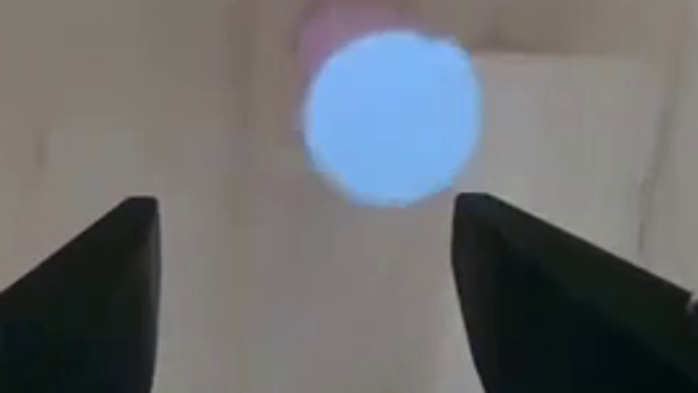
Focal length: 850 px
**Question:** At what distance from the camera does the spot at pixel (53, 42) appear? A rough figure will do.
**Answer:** 18 cm.

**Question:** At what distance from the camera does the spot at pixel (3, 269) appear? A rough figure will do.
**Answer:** 20 cm.

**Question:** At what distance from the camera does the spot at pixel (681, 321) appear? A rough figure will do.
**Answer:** 8 cm.

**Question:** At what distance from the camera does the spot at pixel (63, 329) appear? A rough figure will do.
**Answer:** 7 cm.

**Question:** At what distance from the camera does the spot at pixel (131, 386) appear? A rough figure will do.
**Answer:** 9 cm.

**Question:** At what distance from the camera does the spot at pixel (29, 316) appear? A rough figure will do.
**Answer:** 7 cm.

